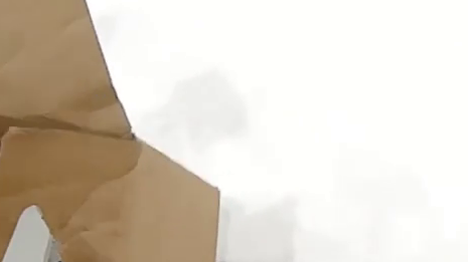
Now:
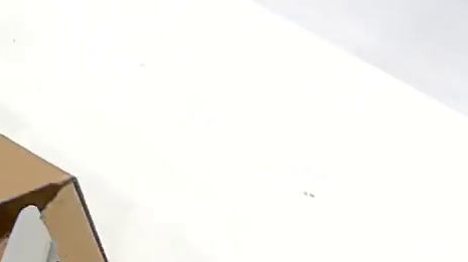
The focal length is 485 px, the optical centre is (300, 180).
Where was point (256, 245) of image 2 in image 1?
[467, 127]
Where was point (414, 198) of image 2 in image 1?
out of view
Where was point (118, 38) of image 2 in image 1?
out of view
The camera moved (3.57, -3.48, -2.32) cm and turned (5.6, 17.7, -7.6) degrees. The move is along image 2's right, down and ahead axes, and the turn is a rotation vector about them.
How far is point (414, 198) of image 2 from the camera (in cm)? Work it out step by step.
Same point in image 1: out of view, so can't triangulate
Estimated depth ~ 32.1 cm
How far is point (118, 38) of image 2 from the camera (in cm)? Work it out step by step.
Same point in image 1: out of view, so can't triangulate
Estimated depth ~ 40.2 cm
